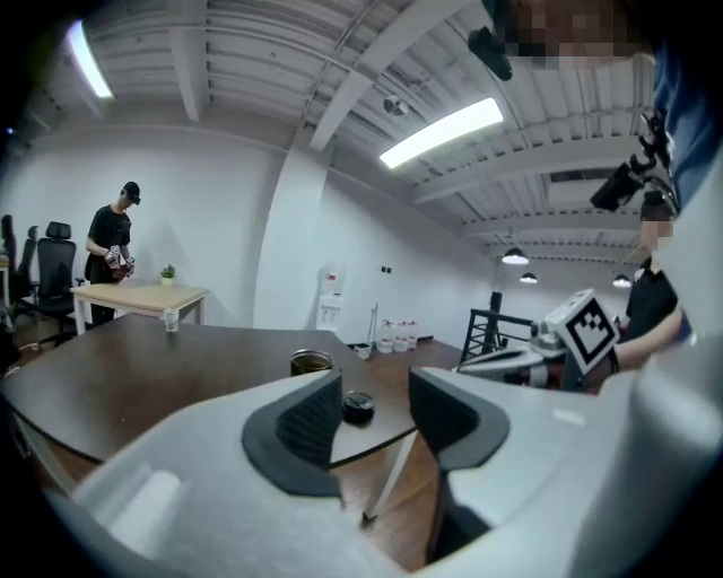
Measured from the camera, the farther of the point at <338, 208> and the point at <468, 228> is the point at <468, 228>.
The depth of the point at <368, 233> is 2.36 metres.
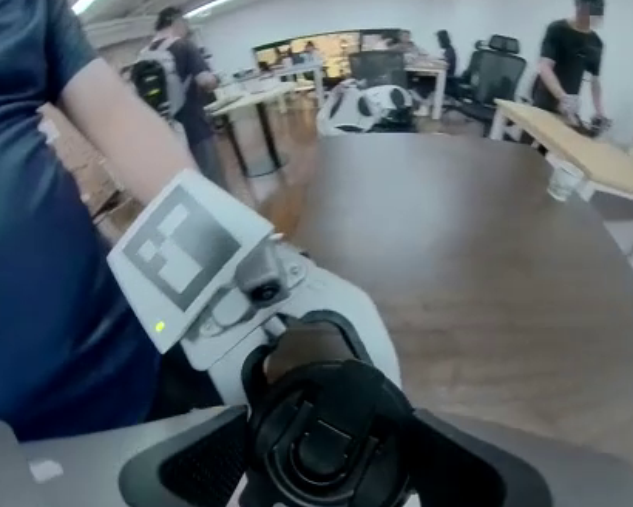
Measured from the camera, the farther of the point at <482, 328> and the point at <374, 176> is the point at <374, 176>.
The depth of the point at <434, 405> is 0.22 metres.
